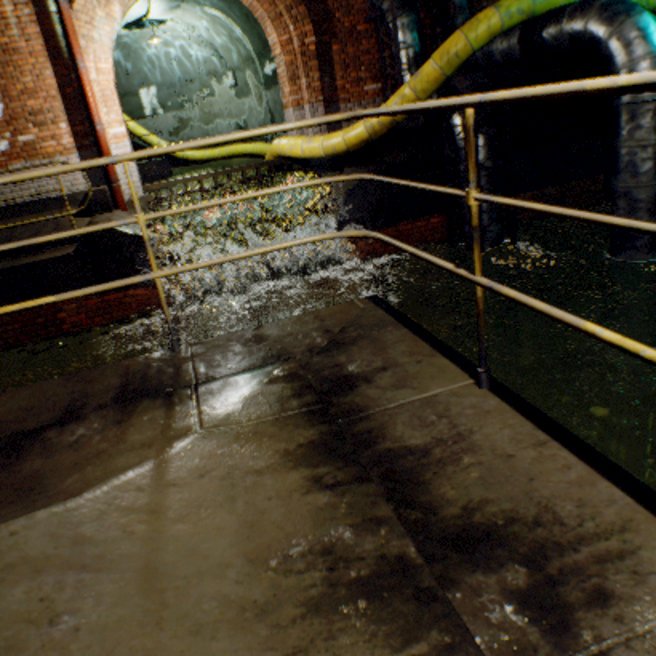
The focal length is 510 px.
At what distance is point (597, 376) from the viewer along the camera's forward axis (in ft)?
35.6

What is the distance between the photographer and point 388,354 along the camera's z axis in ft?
9.78

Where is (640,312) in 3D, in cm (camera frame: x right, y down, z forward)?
(419, -24, 720)

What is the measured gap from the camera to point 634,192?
659 cm

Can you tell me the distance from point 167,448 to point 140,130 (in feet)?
58.2

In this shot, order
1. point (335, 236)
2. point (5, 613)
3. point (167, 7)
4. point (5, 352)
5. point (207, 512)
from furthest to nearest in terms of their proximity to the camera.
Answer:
1. point (167, 7)
2. point (5, 352)
3. point (335, 236)
4. point (207, 512)
5. point (5, 613)

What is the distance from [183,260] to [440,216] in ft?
14.9

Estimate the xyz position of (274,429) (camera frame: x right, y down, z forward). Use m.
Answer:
(-0.24, 0.43, 2.23)

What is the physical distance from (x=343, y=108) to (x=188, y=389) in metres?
8.86

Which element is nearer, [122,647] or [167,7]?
[122,647]

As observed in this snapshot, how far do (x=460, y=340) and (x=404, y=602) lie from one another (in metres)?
8.43

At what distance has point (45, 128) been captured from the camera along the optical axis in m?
8.56

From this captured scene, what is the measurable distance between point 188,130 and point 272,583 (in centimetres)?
1891

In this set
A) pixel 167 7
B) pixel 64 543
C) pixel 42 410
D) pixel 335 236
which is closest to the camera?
pixel 64 543

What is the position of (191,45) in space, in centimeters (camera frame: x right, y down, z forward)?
(-448, -924, 1586)

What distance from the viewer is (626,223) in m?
1.48

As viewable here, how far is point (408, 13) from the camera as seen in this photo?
8.75 metres

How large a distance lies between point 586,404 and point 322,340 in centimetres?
872

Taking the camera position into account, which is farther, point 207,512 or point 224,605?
point 207,512

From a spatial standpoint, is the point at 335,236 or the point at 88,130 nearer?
the point at 335,236

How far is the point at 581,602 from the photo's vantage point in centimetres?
151

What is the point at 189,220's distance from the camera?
8840mm

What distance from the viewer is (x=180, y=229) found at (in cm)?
804
